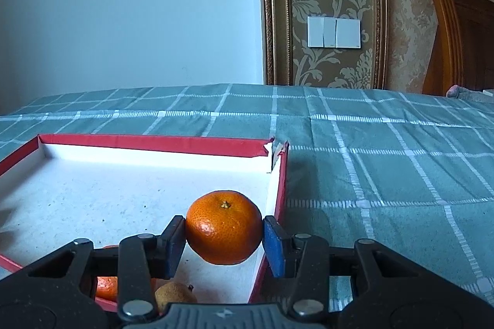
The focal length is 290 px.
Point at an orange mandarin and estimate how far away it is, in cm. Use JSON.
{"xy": [224, 226], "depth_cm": 12.2}
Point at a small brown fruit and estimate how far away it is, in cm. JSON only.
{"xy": [173, 294], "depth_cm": 14.6}
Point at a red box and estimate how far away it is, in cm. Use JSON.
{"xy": [156, 139], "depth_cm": 30.4}
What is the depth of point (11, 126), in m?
0.492
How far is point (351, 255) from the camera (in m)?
0.085
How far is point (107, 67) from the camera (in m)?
0.800
